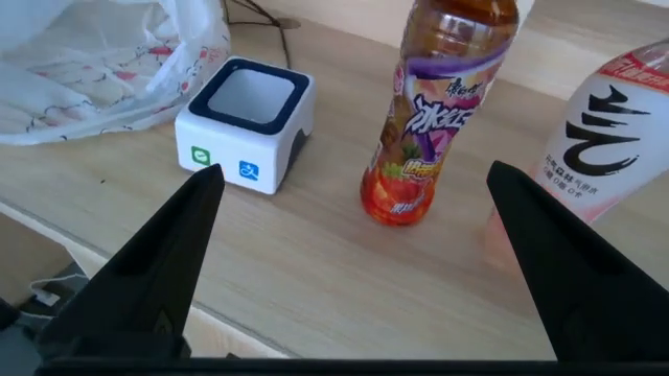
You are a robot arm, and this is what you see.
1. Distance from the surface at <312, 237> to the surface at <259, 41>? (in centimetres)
38.9 centimetres
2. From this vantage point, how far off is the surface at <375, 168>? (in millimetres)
285 millimetres
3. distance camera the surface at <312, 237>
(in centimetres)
29.8 centimetres
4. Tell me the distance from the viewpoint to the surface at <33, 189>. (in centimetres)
28.8 centimetres
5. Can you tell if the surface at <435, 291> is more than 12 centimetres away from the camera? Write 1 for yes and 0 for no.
1
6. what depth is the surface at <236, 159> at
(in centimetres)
29.7 centimetres
